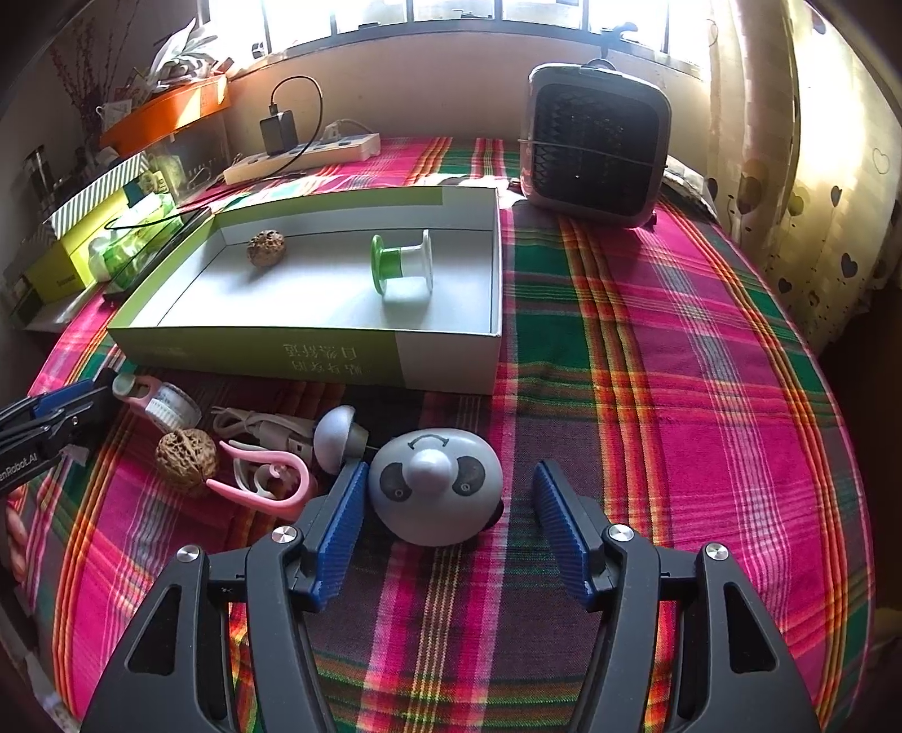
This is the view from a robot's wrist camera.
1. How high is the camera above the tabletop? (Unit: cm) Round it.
12 centimeters
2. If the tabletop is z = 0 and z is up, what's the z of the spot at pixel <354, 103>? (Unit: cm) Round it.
7 centimeters
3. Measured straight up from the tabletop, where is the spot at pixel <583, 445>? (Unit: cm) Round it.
0 centimeters
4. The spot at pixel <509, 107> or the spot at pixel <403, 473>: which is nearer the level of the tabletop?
The spot at pixel <403, 473>
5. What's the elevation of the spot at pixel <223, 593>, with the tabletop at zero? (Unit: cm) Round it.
5 centimeters
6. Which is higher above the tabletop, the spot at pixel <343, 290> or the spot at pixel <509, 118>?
The spot at pixel <509, 118>
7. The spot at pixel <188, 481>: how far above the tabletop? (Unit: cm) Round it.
2 centimeters
